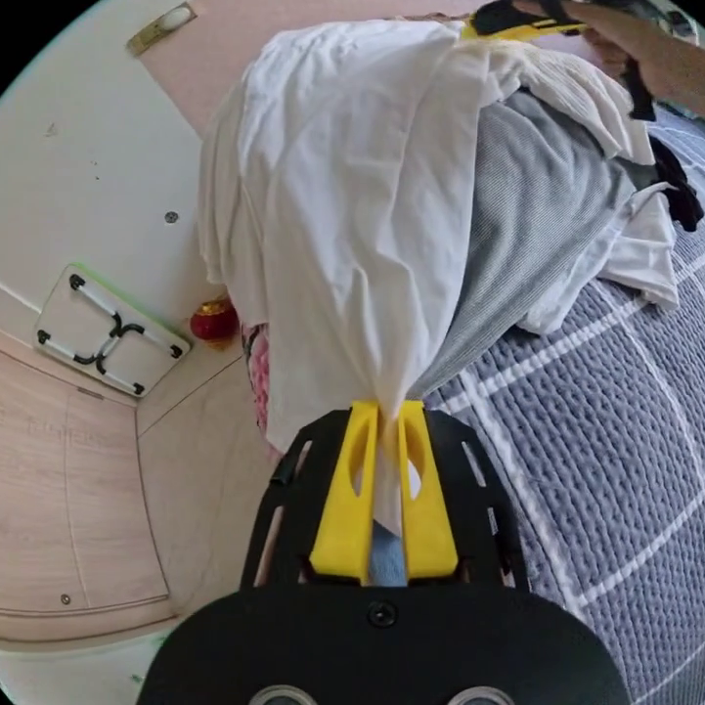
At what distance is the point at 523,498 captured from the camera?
17.4 centimetres

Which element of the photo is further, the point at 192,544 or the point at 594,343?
the point at 192,544

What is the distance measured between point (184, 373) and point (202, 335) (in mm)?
267

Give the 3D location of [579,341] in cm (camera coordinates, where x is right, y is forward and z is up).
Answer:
(21.8, 21.1, 2.0)

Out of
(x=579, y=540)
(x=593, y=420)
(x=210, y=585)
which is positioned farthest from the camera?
(x=210, y=585)

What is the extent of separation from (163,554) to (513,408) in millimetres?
1419

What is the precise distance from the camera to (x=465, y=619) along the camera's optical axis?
3.4 centimetres

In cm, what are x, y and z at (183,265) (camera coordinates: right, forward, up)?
(-65.4, 95.0, 35.5)

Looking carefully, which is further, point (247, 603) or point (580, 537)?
point (580, 537)

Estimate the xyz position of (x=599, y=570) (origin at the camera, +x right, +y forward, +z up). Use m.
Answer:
(0.208, 0.118, -0.176)

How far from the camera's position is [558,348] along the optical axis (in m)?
0.215

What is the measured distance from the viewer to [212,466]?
90.3 cm

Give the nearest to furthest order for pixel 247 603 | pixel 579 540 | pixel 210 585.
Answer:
pixel 247 603
pixel 579 540
pixel 210 585

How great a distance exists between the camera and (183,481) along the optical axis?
929 millimetres

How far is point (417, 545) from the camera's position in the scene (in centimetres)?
5.7

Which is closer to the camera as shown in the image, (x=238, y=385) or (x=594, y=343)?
(x=594, y=343)

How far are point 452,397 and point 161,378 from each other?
1463 millimetres

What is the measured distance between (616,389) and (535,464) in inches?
4.59

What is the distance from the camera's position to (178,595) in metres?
0.728

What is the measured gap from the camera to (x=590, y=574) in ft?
0.392

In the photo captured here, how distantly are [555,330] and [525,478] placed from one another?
14.5cm

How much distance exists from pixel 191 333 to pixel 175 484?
2.187 ft

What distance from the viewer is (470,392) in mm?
222
